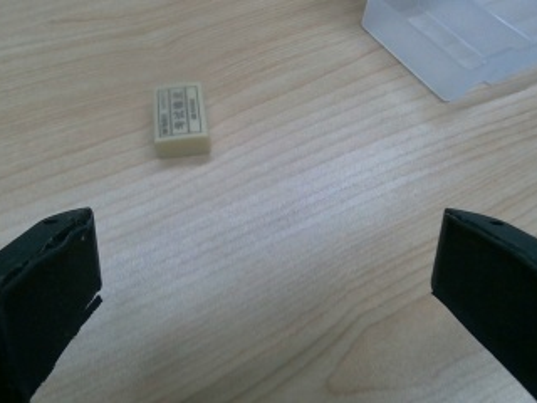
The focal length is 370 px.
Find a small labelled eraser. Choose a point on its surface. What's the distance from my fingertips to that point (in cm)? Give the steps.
Where the fingertips would meet: at (261, 225), depth ≈ 11.4 cm
Small labelled eraser: at (182, 138), depth ≈ 14.9 cm
Forward = object depth - fingertip depth = 14.9 - 11.4 = 3.5 cm
Right of the fingertips ≈ -2.9 cm
Down from the fingertips ≈ -3.3 cm
Total distance = sqrt(forward^2 + right^2 + down^2) = sqrt(3.5^2 + (-2.9)^2 + (-3.3)^2) = 5.6 cm
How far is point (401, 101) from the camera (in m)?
0.175
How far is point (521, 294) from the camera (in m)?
0.066
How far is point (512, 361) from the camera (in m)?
0.069
